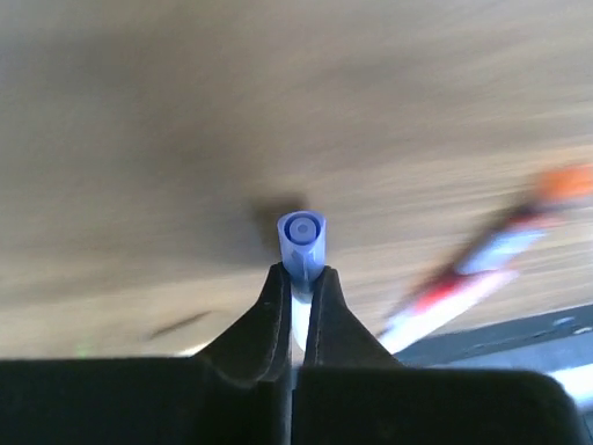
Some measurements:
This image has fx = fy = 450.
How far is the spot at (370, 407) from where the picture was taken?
Depth: 31 mm.

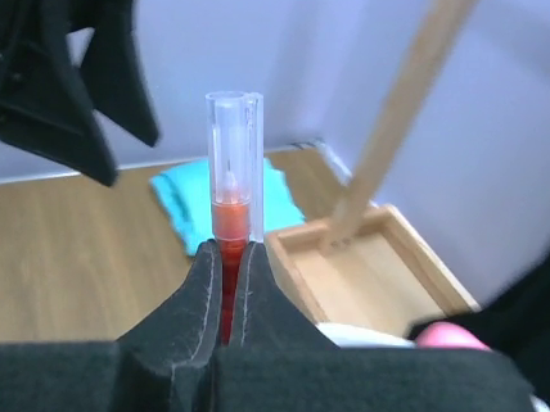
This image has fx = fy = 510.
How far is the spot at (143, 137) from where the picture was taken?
Depth: 368 mm.

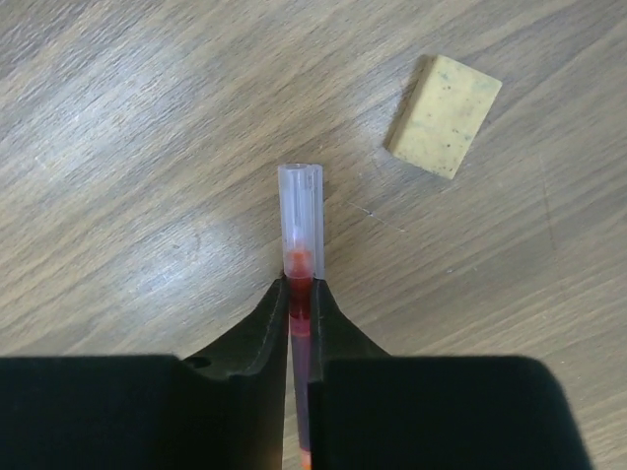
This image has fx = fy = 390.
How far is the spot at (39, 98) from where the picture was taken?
Depth: 128 mm.

